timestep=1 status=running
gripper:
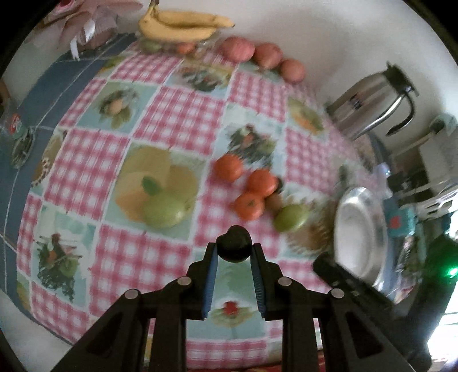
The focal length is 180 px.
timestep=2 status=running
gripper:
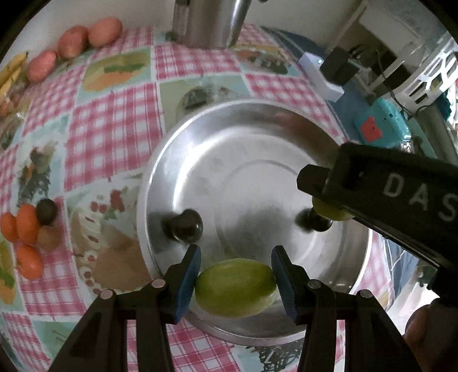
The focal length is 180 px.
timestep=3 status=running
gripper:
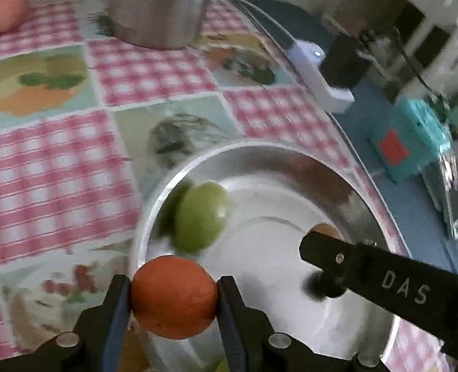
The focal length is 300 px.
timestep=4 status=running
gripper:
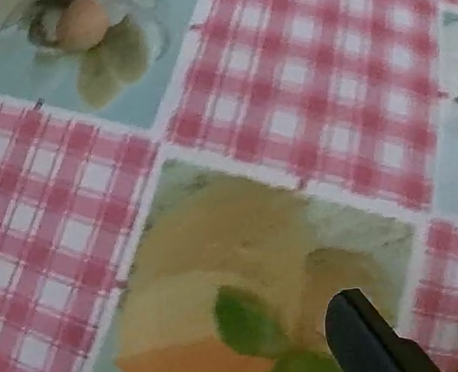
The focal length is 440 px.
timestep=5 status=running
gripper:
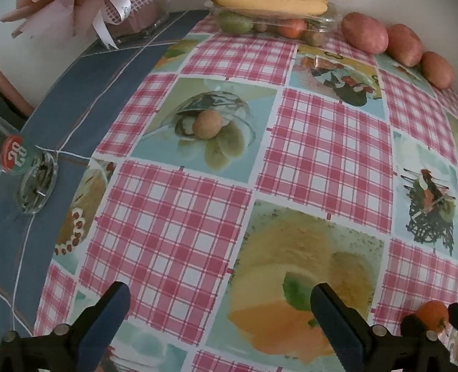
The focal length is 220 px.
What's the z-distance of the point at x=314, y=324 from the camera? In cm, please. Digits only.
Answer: 12.2
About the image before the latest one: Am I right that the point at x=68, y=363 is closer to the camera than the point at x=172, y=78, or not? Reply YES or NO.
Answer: YES
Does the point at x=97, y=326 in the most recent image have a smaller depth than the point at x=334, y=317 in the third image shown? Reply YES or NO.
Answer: YES
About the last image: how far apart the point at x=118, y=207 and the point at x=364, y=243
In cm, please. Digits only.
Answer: 20.6
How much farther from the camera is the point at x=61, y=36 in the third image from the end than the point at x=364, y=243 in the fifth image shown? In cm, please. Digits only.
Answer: 15.6
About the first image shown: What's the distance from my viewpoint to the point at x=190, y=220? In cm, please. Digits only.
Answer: 21.6
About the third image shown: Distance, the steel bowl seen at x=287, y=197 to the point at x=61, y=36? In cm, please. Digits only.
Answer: 32.2
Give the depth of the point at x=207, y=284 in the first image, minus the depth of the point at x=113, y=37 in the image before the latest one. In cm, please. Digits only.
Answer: -12.1
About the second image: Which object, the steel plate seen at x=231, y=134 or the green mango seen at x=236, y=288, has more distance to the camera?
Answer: steel plate
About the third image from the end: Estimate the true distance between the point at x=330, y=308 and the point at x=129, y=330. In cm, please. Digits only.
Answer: 16.9
